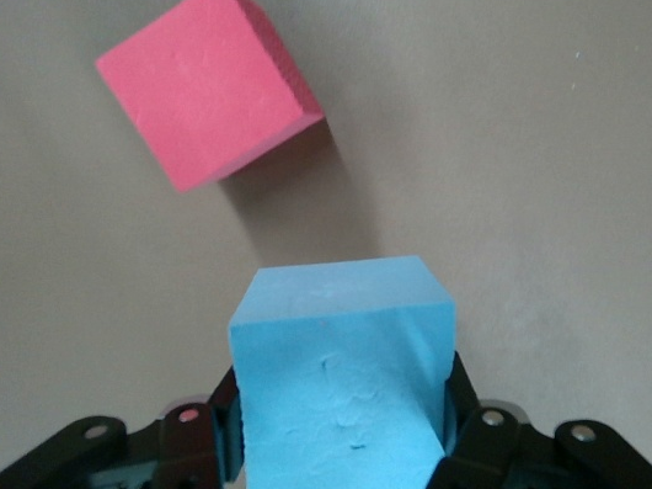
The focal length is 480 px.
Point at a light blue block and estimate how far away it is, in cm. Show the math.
Location: (342, 345)
Edge pixels: (238, 378), (445, 378)
Size in pixels = 445 - 238 = 207 px
Actual size ≈ 5.6 cm
Depth = focal length · actual size / size in pixels = 480 · 5.6 / 207 = 13.0 cm
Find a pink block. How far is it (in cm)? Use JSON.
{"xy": [208, 83], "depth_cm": 18.5}
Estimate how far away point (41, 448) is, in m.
0.10
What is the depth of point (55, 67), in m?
0.24
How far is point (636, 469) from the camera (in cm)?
9.4
